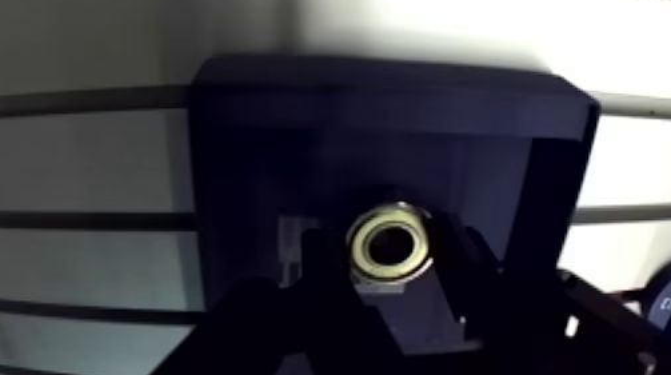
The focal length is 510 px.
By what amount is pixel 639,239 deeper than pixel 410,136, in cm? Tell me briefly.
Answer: The gap is 3.9 cm.
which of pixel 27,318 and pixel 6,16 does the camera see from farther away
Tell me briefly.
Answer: Pixel 27,318 lies farther out.
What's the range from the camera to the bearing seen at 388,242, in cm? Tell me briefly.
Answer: That's 18.3 cm.
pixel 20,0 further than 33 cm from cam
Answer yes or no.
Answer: no
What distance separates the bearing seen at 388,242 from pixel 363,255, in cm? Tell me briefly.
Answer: Around 1.1 cm.
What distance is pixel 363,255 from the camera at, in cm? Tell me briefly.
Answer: Around 17.9 cm.
